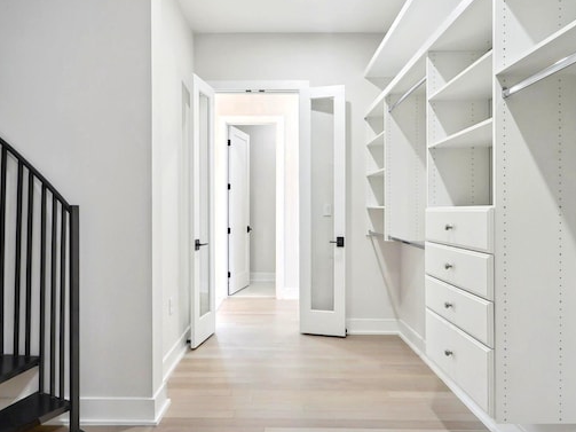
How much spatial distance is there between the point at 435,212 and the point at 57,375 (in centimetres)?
217

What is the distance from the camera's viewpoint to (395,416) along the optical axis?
2.48m

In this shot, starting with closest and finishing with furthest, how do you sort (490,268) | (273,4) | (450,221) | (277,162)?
(490,268) < (450,221) < (273,4) < (277,162)

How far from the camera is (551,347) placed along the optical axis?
172cm

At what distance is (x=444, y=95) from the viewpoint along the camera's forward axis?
2.31 metres

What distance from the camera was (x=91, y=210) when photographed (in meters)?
2.33

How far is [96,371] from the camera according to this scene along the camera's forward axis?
233cm

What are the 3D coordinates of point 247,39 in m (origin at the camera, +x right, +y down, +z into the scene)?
(-0.38, -1.69, 4.12)

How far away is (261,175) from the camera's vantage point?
682 cm

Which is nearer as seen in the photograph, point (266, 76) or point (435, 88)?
point (435, 88)

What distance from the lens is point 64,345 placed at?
7.51 ft

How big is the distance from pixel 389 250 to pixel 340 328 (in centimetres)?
86

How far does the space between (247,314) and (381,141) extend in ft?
7.88

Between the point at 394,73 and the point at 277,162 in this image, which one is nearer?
the point at 394,73

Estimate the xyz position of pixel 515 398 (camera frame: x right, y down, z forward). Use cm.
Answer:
(88, 70, 173)

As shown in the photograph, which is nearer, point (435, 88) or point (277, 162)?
point (435, 88)

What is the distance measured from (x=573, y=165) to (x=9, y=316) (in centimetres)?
275

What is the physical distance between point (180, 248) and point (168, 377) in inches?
40.9

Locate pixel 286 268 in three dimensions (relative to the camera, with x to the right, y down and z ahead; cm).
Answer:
(-2, 70, 578)

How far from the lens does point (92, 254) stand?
2.33 metres

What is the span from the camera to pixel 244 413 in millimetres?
2498

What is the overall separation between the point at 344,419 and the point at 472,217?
4.42 ft

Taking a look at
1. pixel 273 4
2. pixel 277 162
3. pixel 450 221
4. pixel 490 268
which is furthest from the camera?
pixel 277 162
